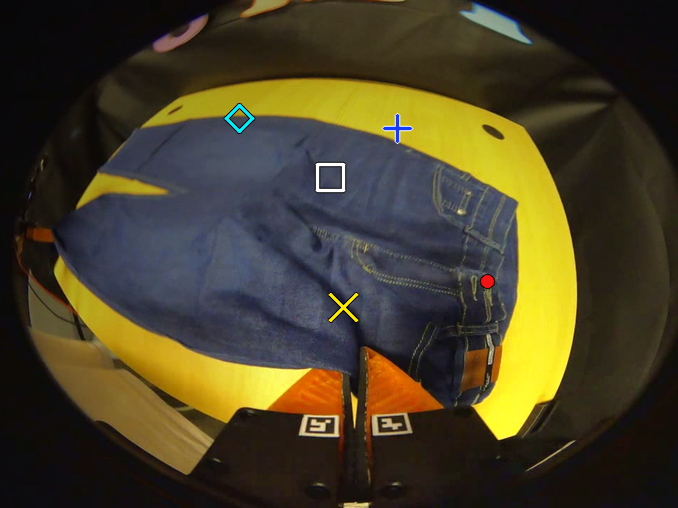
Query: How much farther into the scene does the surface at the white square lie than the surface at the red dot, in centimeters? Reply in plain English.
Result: The surface at the white square sits deeper in the scene than the surface at the red dot, by 5.5 cm.
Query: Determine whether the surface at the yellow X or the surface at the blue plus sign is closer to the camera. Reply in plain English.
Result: Depth-wise, of the surface at the yellow X and the surface at the blue plus sign, the nearer is the surface at the yellow X.
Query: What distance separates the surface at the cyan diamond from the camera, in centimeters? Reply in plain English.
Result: The distance from the camera to the surface at the cyan diamond is 31.1 cm.
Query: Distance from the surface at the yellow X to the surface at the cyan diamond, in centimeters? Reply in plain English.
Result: From the surface at the cyan diamond to the surface at the yellow X it is 40.3 cm.
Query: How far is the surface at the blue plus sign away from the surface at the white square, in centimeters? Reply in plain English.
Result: The surface at the blue plus sign and the surface at the white square sit about 17.5 cm from each other.
